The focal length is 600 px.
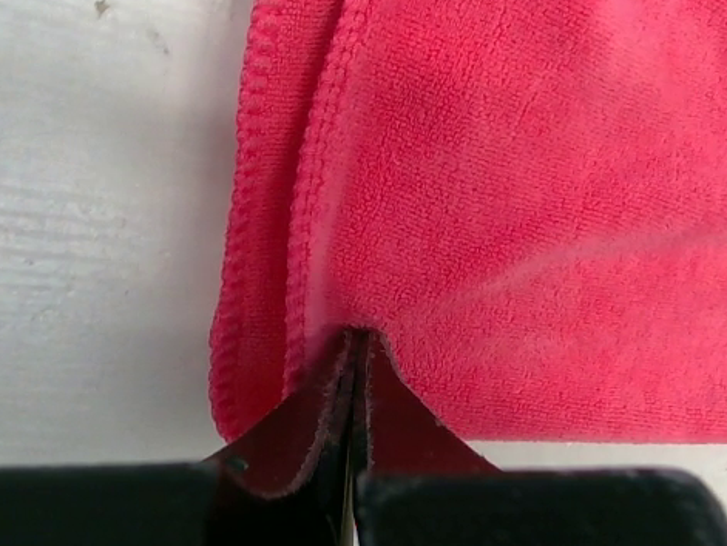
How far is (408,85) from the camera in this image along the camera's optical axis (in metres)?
0.13

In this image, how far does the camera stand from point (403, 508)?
0.108 feet

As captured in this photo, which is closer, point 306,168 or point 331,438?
point 331,438

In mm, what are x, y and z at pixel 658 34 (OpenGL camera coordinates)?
(75, 61, -145)

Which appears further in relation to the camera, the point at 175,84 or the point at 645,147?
the point at 645,147

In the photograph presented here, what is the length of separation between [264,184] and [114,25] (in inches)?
1.73

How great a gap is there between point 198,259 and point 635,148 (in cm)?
11.2

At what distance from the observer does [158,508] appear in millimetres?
33

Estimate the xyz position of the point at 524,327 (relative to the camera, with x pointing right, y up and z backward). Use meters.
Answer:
(0.042, -0.014, -0.156)

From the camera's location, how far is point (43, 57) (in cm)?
12.1

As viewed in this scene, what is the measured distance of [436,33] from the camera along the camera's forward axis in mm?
128

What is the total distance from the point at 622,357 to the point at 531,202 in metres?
0.06

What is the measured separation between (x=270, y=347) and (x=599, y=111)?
98mm

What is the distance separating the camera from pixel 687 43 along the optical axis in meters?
0.15

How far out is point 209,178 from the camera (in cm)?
13.7

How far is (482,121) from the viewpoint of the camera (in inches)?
5.33

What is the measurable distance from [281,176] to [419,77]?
0.04 m

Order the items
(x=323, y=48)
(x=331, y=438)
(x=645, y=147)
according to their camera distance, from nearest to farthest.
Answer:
(x=331, y=438)
(x=323, y=48)
(x=645, y=147)

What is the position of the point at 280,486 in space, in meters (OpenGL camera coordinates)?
(-0.009, -0.023, -0.067)

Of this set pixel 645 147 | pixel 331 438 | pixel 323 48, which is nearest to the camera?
pixel 331 438

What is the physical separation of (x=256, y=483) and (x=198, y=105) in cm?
9.1

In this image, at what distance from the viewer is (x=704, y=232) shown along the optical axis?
0.16m
